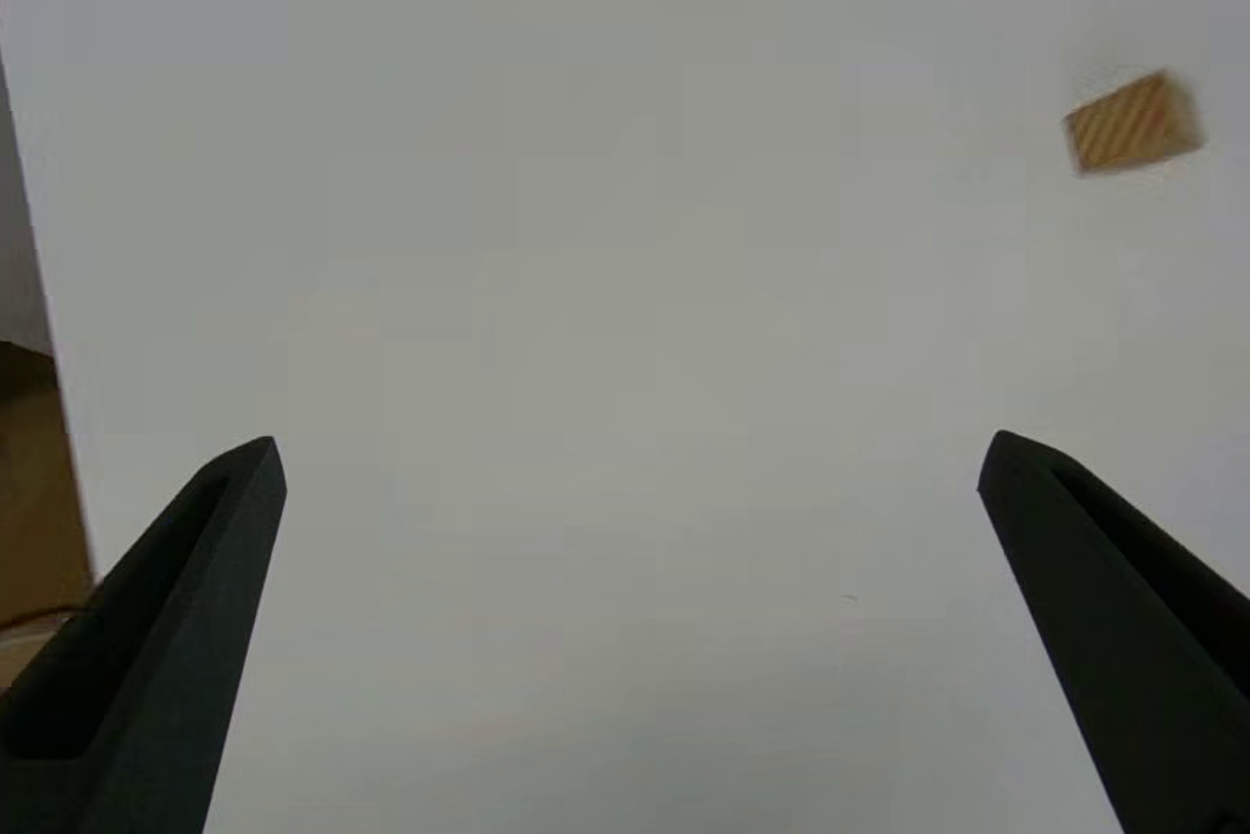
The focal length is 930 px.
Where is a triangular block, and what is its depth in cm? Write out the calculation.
Position in the image: (1132, 121)
Edges: (1119, 88), (1144, 164)
Size in the image = sqrt((1144 - 1119)**2 + (164 - 88)**2) = 80 px
True size ~ 3.0 cm
Depth = focal length * true size / size in the image = 930 * 3.0 / 80 = 34.9 cm
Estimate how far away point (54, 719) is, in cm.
7.9
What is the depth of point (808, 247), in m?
0.37
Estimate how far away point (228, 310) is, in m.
0.39
